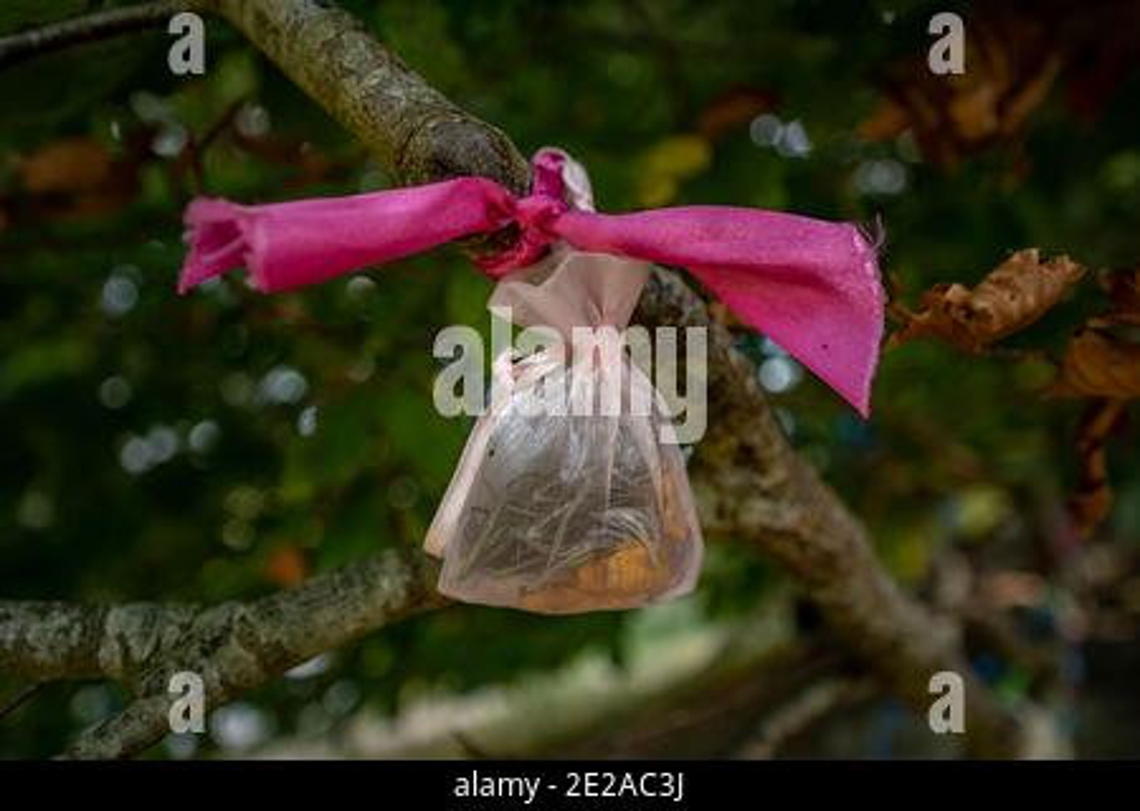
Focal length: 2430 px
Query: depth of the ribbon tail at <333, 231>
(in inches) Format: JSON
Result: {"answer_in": 26}
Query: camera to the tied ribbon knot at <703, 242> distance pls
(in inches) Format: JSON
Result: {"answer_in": 28}
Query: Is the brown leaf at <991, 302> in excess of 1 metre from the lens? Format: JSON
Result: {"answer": false}
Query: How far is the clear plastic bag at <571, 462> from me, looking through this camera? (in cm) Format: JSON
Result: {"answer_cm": 74}
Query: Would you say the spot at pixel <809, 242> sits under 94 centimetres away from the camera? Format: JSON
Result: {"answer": true}
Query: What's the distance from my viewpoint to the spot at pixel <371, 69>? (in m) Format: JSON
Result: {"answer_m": 0.76}
